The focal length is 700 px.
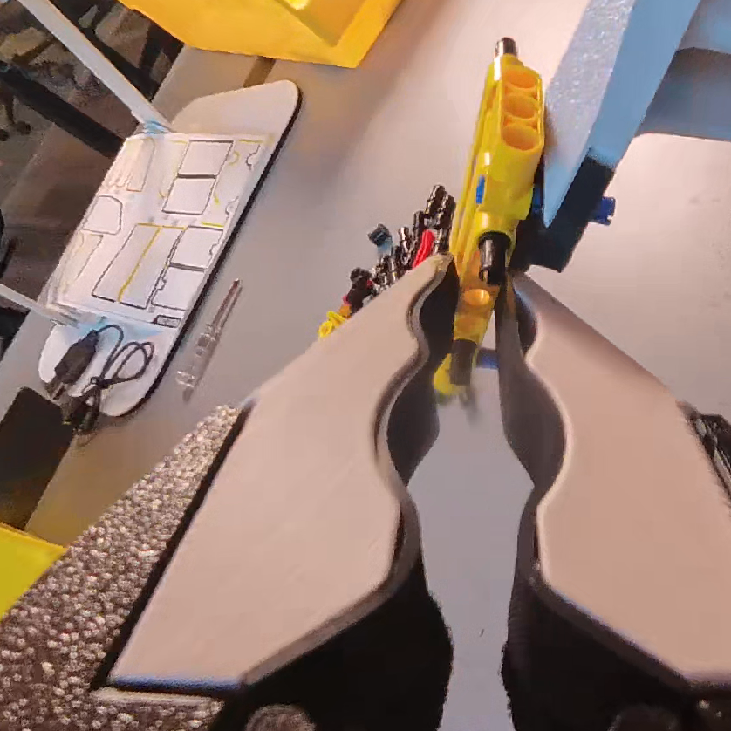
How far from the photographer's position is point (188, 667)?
0.226 ft

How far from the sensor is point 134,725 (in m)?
0.065

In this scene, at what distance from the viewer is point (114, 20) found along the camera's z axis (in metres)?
2.863

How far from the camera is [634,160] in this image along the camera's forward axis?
0.775 feet

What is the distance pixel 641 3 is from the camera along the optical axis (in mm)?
100

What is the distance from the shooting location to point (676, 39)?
0.329 ft

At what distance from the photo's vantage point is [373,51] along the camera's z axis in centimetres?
39.8

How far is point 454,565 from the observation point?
8.80 inches
